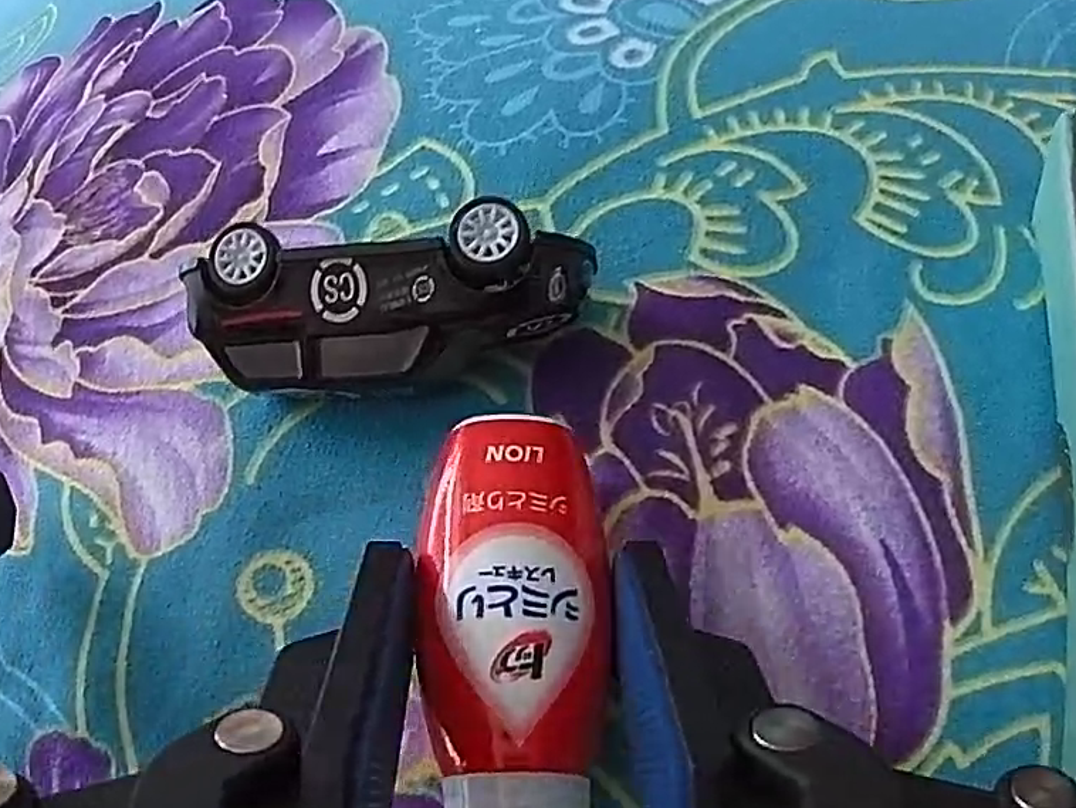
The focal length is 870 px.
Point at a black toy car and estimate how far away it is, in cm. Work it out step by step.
Pixel: (388, 307)
Endpoints: (189, 321), (597, 273)
Size in the image = sqrt((597 - 189)**2 + (321 - 273)**2) = 411 px
Physical size ~ 7.1 cm
Distance from the camera = focal length * physical size / size in the image = 870 * 7.1 / 411 = 15.0 cm
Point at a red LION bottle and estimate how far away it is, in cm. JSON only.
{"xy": [515, 619], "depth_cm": 10.3}
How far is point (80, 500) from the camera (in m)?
0.160
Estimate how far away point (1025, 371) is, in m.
0.137
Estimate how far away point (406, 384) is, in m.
0.148
